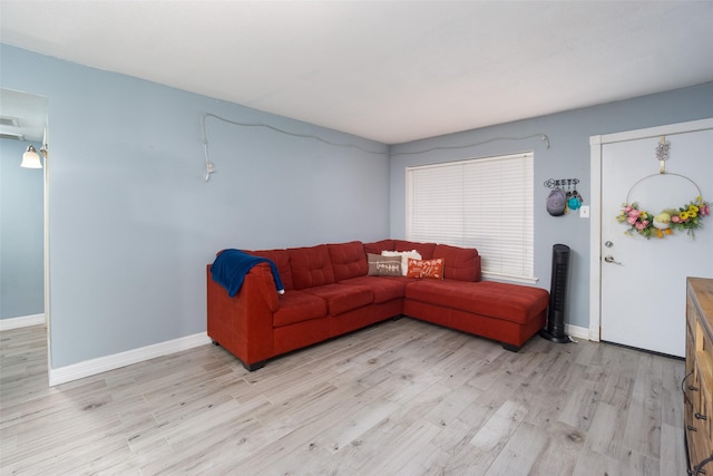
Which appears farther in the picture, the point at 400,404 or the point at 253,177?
the point at 253,177

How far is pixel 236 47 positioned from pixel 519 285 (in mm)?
3693

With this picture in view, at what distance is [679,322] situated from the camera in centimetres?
295

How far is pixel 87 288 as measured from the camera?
262 cm

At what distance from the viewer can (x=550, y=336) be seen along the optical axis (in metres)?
3.38

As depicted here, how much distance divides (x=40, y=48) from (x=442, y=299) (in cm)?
404

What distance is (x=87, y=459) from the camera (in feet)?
5.67

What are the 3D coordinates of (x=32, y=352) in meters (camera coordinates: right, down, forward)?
(-3.13, 1.11, 3.10)

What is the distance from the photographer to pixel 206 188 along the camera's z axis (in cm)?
324

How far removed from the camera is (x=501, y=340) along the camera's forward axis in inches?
124

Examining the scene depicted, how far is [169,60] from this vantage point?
2488 mm

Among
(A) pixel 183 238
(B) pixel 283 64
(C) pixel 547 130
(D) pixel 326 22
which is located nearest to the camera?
(D) pixel 326 22

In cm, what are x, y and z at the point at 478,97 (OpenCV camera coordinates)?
(121, -139, 318)

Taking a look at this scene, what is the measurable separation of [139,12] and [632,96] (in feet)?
13.6

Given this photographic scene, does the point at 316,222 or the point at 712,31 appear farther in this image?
the point at 316,222

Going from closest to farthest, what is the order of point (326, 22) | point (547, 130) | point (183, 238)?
point (326, 22) → point (183, 238) → point (547, 130)

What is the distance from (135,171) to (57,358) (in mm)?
1611

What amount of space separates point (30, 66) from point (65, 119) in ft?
1.29

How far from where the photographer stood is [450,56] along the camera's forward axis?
2377mm

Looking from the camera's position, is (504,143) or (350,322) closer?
(350,322)

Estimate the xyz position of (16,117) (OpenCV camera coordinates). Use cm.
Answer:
(-321, -114, 303)

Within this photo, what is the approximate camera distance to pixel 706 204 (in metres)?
2.79

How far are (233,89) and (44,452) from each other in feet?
9.67
